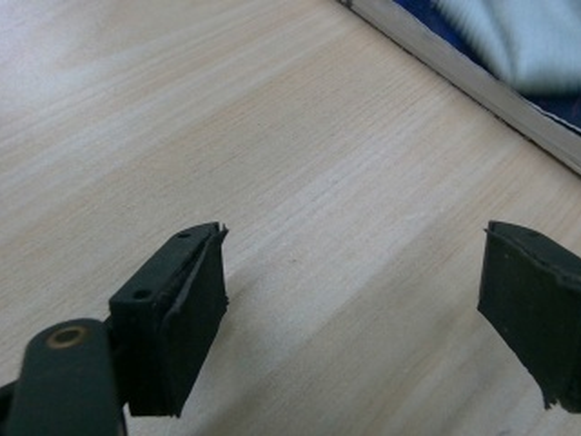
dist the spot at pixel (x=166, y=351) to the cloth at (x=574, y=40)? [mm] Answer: approximately 176 millimeters
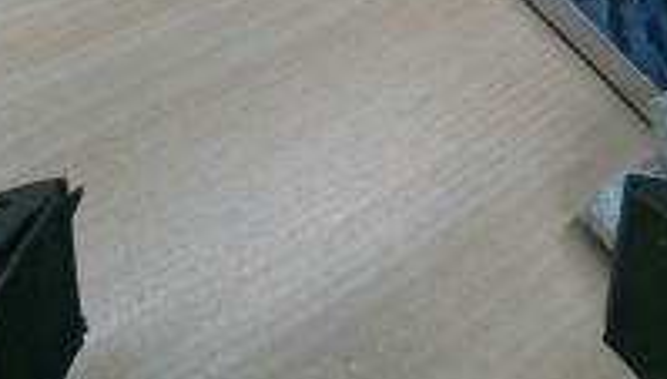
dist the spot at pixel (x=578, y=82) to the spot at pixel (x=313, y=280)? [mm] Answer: approximately 79 millimeters
